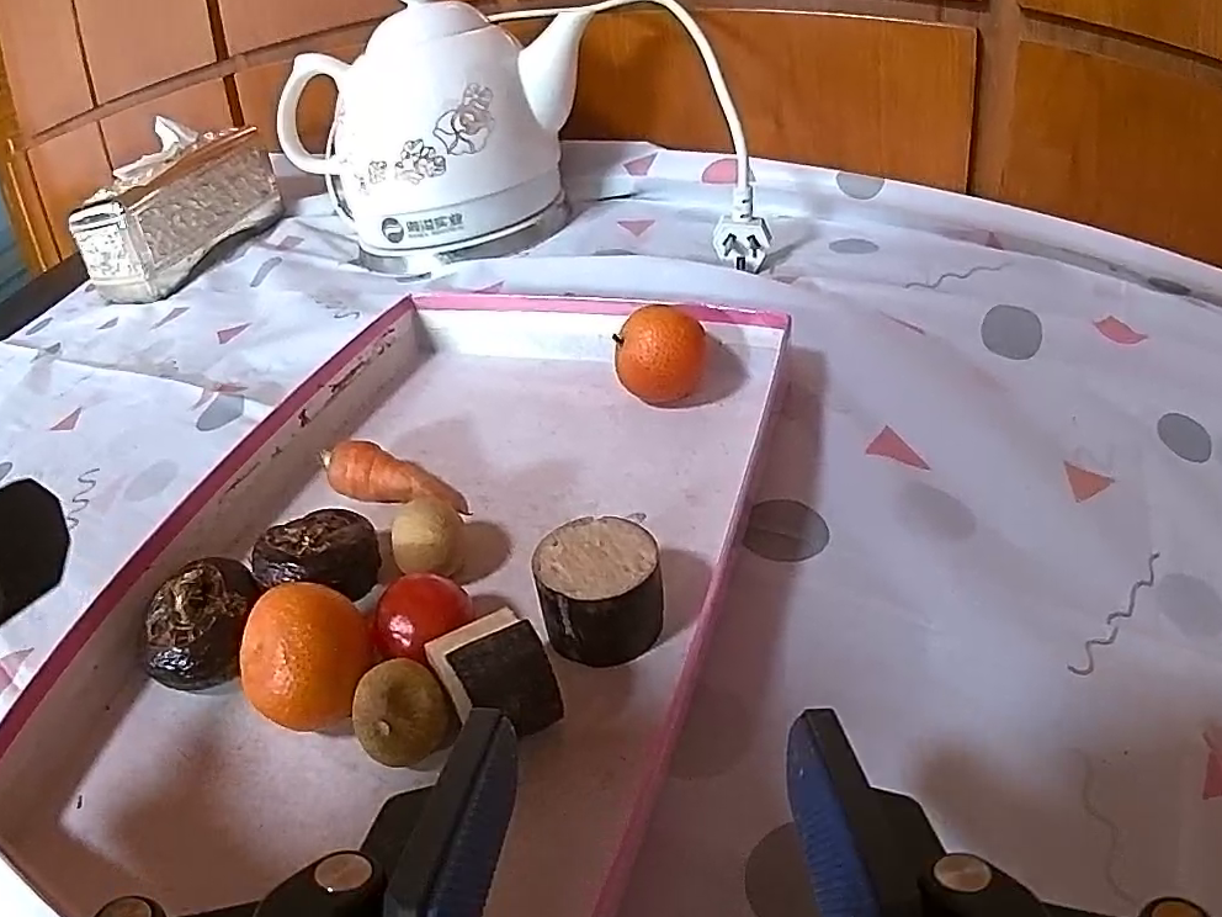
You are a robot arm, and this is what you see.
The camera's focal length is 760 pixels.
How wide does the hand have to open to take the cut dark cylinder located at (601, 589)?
3.2 cm

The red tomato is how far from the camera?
19.6 cm

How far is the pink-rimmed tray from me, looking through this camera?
17.8 cm

